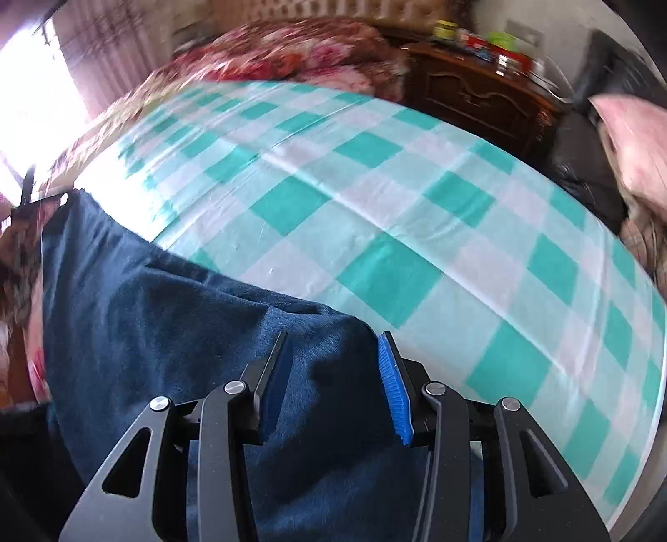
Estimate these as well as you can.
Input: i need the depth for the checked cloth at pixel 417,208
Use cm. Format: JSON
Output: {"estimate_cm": 20.9}
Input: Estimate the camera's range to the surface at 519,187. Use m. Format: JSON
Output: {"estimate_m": 0.217}
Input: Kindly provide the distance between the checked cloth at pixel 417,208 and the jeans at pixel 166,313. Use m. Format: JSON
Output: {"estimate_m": 0.221}
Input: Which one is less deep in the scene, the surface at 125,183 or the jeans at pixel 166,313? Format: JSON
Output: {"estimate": "jeans at pixel 166,313"}
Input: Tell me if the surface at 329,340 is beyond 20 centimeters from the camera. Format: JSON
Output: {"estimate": false}
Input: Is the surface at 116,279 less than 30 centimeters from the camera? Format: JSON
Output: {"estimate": true}
